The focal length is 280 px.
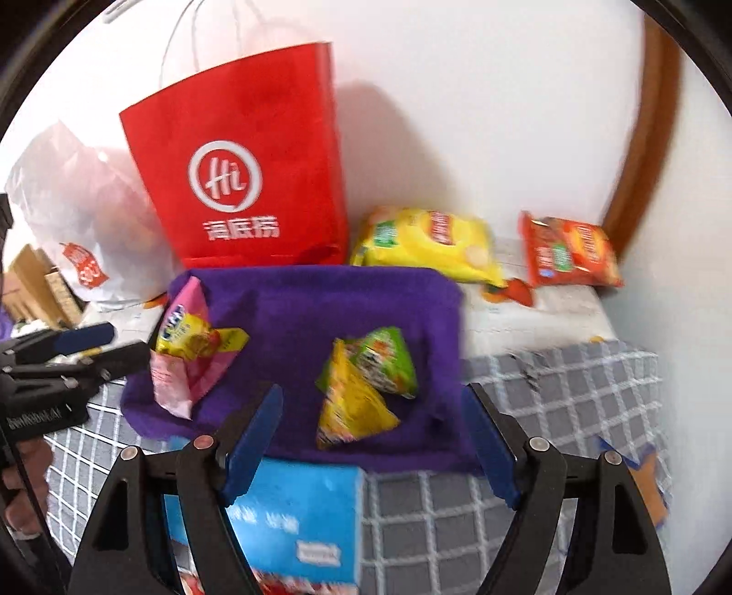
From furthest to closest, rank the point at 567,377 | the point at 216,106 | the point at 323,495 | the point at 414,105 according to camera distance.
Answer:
1. the point at 414,105
2. the point at 567,377
3. the point at 216,106
4. the point at 323,495

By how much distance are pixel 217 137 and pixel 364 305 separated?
9.39 inches

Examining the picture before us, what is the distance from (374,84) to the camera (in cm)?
25.9

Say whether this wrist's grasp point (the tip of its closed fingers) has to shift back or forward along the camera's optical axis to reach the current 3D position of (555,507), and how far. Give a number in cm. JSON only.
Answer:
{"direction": "back", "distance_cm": 8.5}

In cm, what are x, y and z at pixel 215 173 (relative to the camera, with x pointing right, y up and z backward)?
(-15.6, 13.9, -22.7)

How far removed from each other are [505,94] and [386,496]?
0.464 m

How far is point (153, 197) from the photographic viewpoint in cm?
23.7

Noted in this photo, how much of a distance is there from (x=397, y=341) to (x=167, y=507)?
0.230 metres

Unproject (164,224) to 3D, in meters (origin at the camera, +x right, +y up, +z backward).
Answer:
(-0.258, 0.109, -0.270)

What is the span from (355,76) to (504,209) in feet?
0.955

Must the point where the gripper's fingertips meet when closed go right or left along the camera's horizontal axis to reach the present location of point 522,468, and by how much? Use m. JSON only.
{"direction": "right", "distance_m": 0.042}

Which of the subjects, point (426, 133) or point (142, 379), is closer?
point (142, 379)

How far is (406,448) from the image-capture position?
0.707 ft

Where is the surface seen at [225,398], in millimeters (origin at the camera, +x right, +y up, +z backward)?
(-145, -87, -246)

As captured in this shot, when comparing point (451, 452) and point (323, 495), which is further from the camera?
point (451, 452)

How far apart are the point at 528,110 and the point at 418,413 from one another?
0.398m

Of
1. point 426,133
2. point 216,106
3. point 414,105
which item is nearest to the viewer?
point 216,106

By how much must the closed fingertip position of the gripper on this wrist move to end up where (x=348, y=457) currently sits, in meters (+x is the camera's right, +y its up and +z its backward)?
(-0.017, -0.069, -0.055)

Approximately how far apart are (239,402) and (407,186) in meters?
0.343

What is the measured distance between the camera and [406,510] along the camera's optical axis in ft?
0.615

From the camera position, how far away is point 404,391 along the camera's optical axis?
0.771 ft

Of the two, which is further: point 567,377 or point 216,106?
point 567,377

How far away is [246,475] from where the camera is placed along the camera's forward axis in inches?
2.72

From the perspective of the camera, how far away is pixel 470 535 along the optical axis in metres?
0.167

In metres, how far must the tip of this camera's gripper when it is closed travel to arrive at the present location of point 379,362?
0.093

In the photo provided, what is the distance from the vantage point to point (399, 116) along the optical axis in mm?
292

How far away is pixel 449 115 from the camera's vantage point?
0.941 feet
